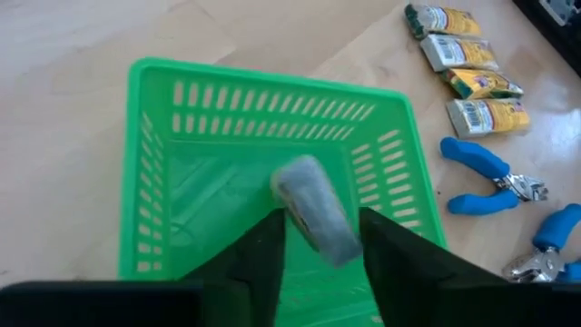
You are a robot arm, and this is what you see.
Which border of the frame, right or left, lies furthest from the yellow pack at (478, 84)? Left.
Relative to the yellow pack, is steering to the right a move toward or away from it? Toward.
